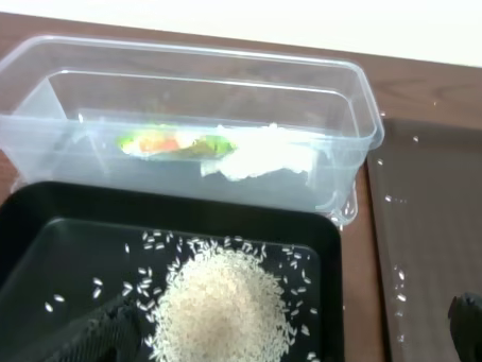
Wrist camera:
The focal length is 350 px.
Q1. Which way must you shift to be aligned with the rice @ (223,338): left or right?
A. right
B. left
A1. B

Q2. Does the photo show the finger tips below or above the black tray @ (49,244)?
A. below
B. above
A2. A

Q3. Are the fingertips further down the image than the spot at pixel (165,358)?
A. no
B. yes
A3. A

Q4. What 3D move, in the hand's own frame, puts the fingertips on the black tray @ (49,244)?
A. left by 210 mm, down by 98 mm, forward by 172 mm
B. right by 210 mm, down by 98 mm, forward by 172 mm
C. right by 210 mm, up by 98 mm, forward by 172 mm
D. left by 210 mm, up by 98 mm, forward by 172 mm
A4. A

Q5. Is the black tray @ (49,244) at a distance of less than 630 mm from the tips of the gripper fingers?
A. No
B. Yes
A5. B

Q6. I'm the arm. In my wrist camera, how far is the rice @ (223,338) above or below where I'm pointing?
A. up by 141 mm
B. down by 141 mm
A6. B

